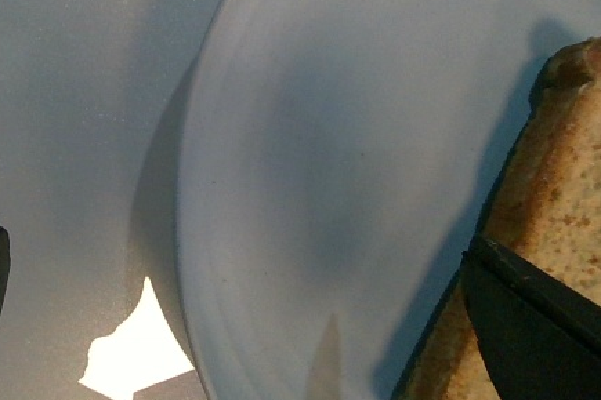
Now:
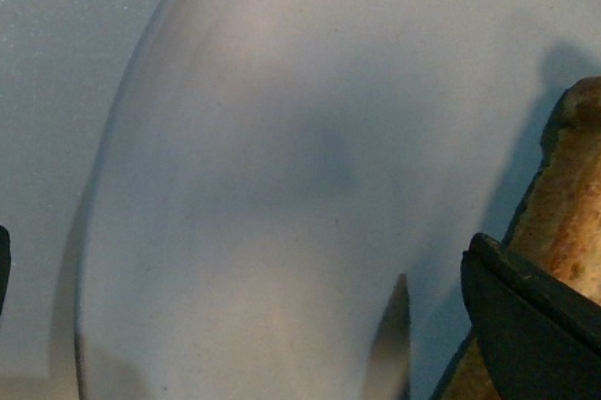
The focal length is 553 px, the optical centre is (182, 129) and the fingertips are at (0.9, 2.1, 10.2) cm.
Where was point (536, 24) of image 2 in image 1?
[525, 2]
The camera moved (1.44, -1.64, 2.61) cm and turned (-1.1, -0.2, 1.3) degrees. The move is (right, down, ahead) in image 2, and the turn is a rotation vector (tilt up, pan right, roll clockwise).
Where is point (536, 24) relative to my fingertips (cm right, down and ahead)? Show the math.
Same point in image 1: (525, 2)
Lens distortion: small
With the camera's turn undone = (525, 2) rotated by (1.1, 0.2, -1.3) degrees = (526, -17)
Disparity in y = -17 − 24 = -41 px
Pixels from centre = -17 − 129 = -146 px
Depth = (focal length × move down − pixels from centre × move ahead) / disparity = (553 × (-1.64) − (-146) × 2.61) / (-41) = (-906.92 − (-381.06)) / (-41) = -525.86 / (-41) = 12.8 cm
Right of the camera = (x − centre x) × depth / focal length = (536 − 182) × 12.8 / 553 = 8.2 cm
Down from the camera = (y − centre y) × depth / focal length = (24 − 129) × 12.8 / 553 = -2.4 cm
Offset = (right, down, depth) − fingertips = (8.2, -2.4, 12.8) − (0.9, 2.1, 10.2) = (7.3, -4.5, 2.6) cm
If I closed now, would that point be between the fingertips? no
